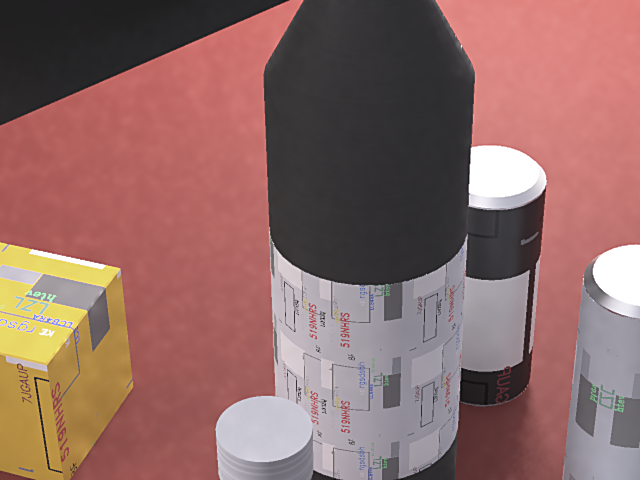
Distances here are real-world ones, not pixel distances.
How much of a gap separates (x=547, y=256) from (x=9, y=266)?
32.3 centimetres

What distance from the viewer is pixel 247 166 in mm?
1037

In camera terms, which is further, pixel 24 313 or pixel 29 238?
pixel 29 238

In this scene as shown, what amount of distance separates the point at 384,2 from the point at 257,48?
54.1 cm

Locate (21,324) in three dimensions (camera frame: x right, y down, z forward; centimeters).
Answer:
(-14.5, 4.1, 78.0)

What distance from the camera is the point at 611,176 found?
102.2 cm

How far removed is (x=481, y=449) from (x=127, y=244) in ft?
0.881

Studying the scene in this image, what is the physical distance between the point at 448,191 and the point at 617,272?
10.0 cm

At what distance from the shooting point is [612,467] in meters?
0.753

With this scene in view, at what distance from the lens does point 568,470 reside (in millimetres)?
780

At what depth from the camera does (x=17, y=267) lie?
818mm

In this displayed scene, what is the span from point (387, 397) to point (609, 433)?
0.108 metres

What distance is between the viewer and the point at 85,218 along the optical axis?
0.993 metres

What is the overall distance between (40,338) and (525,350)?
0.813 ft

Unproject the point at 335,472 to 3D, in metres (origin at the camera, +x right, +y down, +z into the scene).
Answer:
(0.007, 0.108, 0.748)

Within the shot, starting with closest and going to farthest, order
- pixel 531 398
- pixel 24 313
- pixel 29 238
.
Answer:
pixel 24 313 → pixel 531 398 → pixel 29 238

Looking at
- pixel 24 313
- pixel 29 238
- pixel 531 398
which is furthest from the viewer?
pixel 29 238

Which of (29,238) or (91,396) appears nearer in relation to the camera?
(91,396)

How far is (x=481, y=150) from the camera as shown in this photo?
0.802m

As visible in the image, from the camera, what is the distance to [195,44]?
116.8 cm

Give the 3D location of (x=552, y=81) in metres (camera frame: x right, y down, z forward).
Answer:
(0.161, -0.110, 1.119)

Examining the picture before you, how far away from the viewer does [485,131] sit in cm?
106.8
